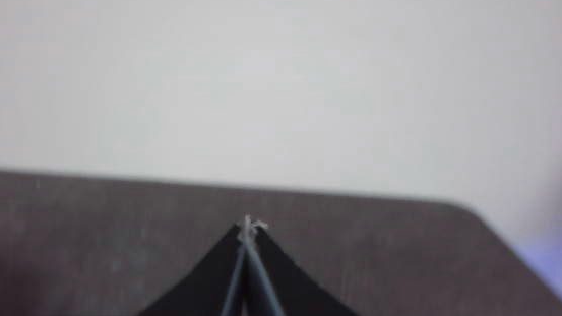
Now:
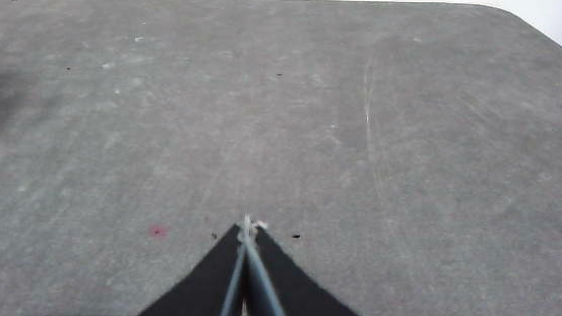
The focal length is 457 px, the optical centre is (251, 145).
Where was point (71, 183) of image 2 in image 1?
out of view
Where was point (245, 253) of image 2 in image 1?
on the gripper
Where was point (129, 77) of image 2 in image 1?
[138, 283]
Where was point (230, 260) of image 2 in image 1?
on the gripper
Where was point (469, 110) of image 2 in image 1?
out of view
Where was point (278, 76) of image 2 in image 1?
hidden
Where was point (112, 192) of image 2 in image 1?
out of view
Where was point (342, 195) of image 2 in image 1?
out of view
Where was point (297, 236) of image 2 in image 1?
out of view
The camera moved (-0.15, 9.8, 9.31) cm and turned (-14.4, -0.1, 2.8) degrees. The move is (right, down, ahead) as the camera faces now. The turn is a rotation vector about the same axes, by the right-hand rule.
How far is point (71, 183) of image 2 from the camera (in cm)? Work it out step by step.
Match in image 1: out of view, so can't triangulate
Depth by eye ≈ 32.5 cm
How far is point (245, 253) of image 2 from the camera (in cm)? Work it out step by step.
Match in image 1: it moves with the camera, so can't triangulate
Depth by eye ≈ 11.1 cm
